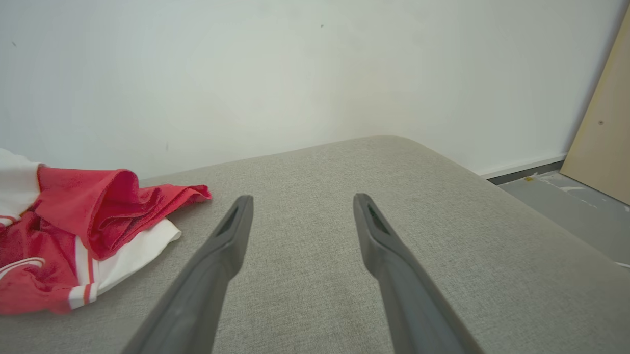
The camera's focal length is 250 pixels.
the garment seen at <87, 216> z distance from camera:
22 cm.
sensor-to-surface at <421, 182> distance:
33 cm.
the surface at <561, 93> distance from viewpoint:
75 cm.
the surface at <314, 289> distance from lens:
20 cm.
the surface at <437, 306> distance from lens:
6 cm.
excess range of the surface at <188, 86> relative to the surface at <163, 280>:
31 cm.
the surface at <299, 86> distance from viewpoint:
58 cm.
